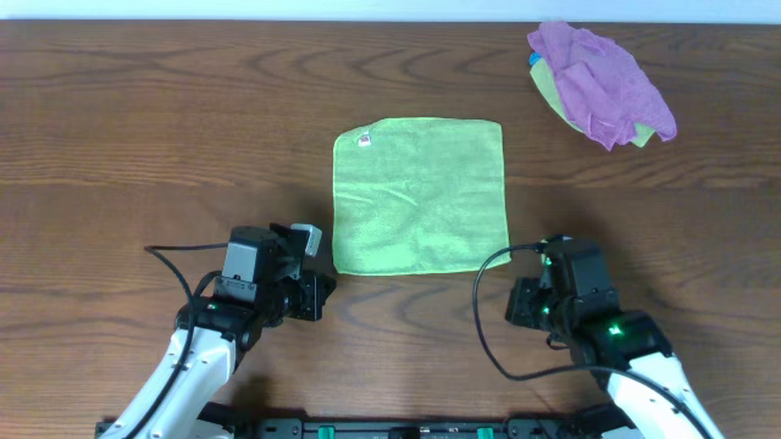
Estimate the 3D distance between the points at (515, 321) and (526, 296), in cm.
3.5
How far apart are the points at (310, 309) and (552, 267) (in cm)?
32.0
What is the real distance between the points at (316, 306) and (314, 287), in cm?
2.6
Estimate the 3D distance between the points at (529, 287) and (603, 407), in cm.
17.7
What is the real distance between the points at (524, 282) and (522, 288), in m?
0.008
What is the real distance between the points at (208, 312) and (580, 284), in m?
0.411
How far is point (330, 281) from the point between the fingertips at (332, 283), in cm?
2.1
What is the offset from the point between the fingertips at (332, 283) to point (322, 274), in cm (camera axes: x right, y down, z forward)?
-0.4, -2.2, -9.3
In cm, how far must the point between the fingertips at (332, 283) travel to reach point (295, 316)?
10.3
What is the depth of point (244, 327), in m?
0.610
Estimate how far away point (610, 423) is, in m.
0.679
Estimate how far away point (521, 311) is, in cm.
73.7
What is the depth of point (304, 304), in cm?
75.8
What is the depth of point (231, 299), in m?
0.659
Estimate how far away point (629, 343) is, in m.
0.561
